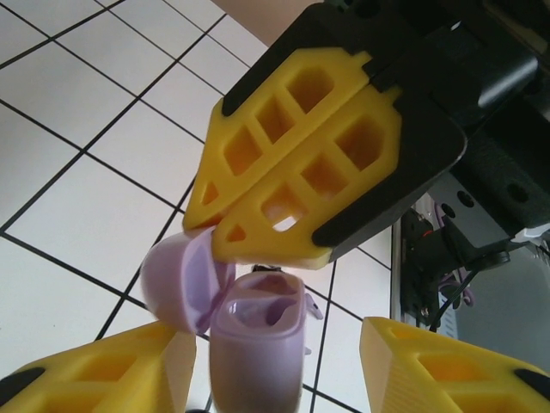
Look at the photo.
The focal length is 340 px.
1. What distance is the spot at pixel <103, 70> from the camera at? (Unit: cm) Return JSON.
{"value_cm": 37.0}
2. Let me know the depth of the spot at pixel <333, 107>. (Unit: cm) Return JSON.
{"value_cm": 8.0}
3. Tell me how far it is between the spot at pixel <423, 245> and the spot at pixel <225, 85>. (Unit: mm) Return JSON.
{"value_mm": 369}
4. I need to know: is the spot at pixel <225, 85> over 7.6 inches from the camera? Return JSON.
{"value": true}
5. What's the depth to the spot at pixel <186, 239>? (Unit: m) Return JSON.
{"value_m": 0.078}
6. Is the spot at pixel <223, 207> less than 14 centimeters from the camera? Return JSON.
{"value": true}
